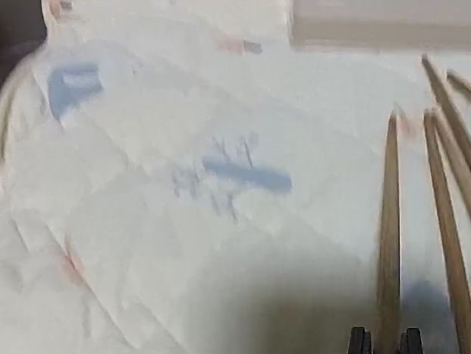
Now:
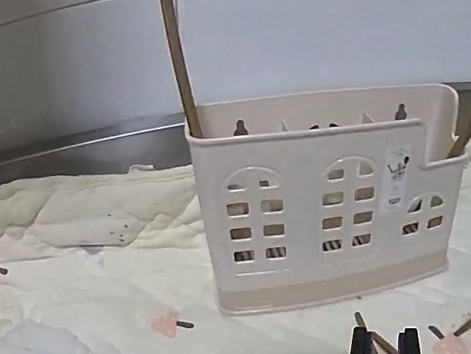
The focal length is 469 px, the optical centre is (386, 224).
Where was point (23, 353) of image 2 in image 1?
[71, 61]
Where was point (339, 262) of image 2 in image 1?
[423, 6]
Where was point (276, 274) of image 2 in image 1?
[358, 5]
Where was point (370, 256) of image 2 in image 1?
[454, 8]
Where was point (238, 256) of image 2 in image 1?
out of view
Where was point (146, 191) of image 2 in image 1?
out of view
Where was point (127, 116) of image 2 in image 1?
out of view
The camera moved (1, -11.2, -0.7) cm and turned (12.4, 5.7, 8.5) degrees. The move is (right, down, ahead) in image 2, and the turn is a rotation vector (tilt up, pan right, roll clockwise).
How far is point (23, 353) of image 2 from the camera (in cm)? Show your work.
Match in image 1: (71, 61)
Lens distortion: too large to triangulate
Estimated depth ≈ 24.9 cm
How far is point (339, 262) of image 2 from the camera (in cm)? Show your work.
Match in image 1: (423, 6)
Lens distortion: too large to triangulate
Estimated depth ≈ 33.6 cm
